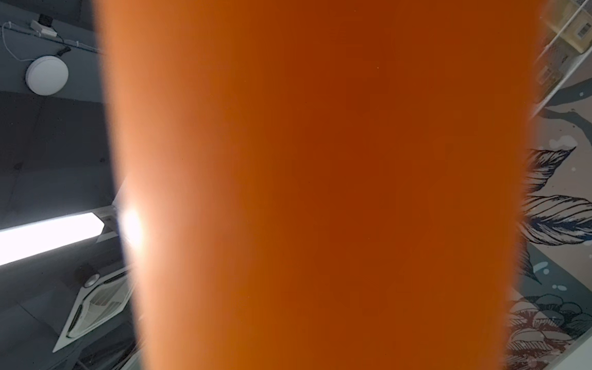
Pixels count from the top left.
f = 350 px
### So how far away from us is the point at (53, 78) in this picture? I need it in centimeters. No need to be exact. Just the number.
219

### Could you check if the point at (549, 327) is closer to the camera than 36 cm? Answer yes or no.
no

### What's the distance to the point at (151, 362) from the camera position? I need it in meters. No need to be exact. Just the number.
0.07

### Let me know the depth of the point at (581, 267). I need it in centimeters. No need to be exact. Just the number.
61

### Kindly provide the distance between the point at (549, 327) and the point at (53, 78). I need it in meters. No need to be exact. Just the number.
2.61

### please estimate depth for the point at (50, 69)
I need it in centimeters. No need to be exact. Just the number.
216

